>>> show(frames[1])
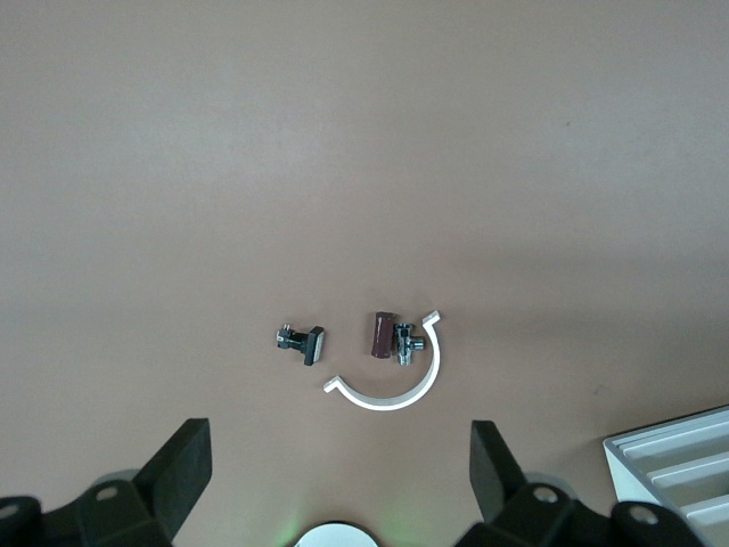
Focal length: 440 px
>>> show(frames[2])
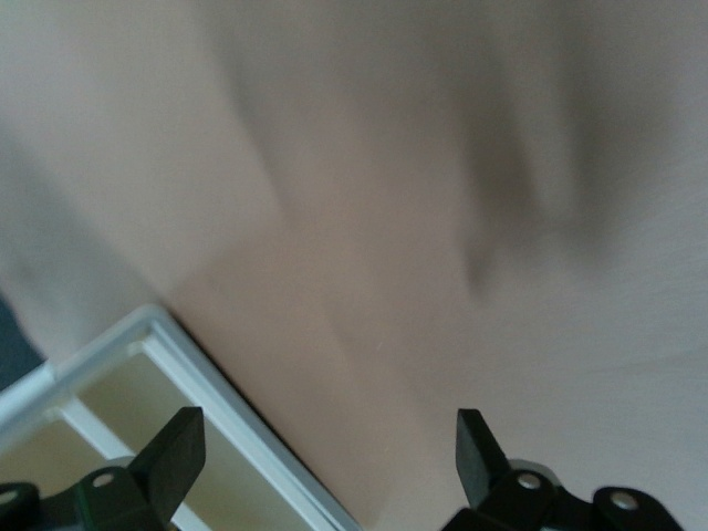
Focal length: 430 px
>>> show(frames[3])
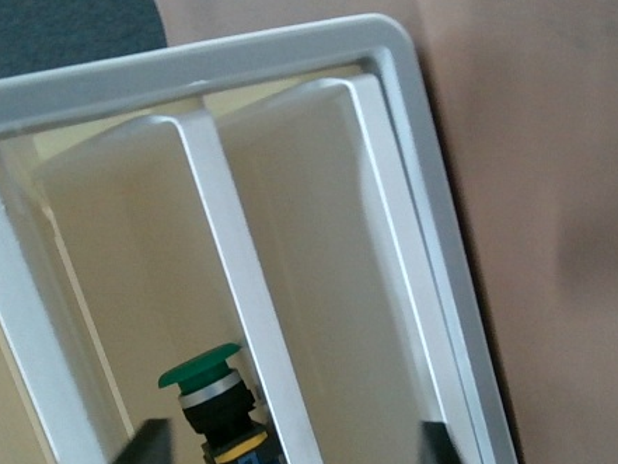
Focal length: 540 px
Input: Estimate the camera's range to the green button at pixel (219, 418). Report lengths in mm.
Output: ~223mm
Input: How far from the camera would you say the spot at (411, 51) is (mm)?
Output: ~202mm
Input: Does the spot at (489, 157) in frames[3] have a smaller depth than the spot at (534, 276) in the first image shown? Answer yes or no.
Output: Yes
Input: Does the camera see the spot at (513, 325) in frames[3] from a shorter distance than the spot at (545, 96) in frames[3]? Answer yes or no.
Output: No
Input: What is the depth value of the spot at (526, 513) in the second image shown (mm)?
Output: ~91mm
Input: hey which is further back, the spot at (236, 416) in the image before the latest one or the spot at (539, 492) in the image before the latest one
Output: The spot at (236, 416) in the image before the latest one
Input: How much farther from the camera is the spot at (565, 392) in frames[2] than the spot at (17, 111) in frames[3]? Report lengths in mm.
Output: 28mm
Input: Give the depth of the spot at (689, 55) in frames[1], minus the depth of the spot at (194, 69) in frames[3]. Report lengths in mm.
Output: 387mm
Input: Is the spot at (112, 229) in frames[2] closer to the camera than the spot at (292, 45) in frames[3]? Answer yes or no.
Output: No
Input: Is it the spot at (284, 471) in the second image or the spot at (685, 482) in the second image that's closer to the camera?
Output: The spot at (685, 482) in the second image
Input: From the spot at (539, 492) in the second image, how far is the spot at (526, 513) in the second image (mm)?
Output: ~11mm
